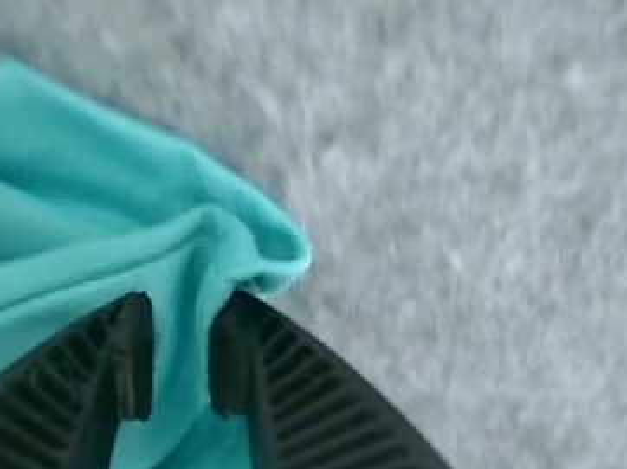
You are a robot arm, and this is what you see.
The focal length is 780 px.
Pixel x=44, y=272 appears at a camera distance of 127 millimetres.
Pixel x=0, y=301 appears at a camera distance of 127 millimetres.
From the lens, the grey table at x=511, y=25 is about 136 millimetres away.
